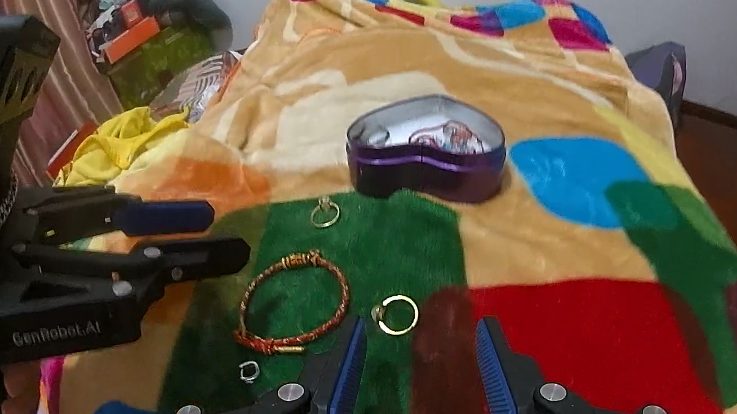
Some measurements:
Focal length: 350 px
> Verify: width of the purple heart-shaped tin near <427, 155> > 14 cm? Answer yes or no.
no
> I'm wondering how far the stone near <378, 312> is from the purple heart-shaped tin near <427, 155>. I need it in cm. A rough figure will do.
about 9 cm
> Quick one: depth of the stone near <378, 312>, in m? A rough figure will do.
about 0.16 m
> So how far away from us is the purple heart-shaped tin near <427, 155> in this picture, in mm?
about 196 mm
